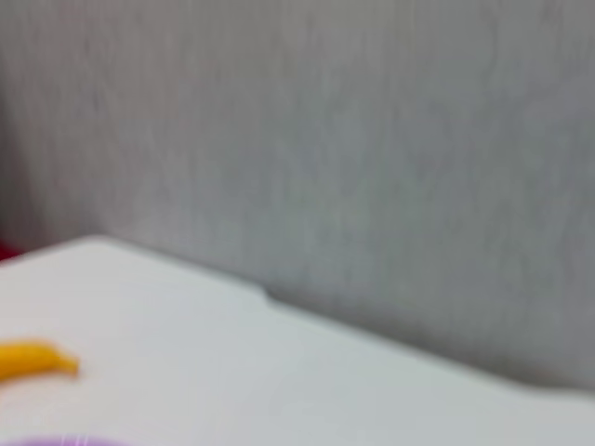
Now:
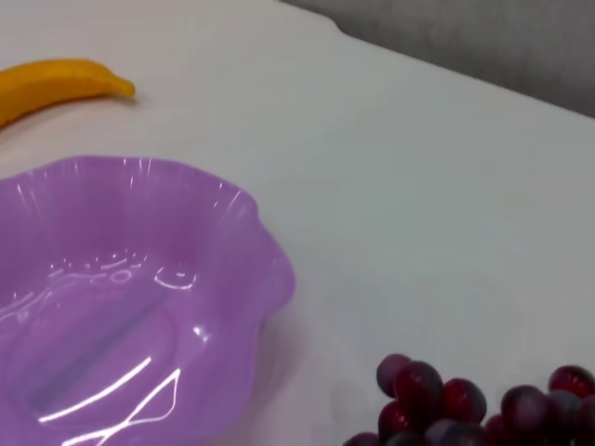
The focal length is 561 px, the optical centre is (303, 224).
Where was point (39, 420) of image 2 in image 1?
out of view
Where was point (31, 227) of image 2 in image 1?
out of view
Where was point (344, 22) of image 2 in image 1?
[273, 290]
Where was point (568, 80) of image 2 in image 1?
[457, 340]
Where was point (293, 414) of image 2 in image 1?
out of view
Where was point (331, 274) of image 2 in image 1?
out of view
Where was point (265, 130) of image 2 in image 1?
[198, 397]
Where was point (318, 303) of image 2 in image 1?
out of view
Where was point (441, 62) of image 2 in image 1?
[355, 324]
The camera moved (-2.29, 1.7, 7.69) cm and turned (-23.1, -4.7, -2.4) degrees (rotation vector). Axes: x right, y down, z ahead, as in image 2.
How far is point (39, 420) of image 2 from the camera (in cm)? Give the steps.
Match in image 1: out of view, so can't triangulate
Depth by eye ≈ 27.2 cm
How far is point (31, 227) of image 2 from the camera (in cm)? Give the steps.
Match in image 1: out of view, so can't triangulate
Depth by eye ≈ 33.2 cm
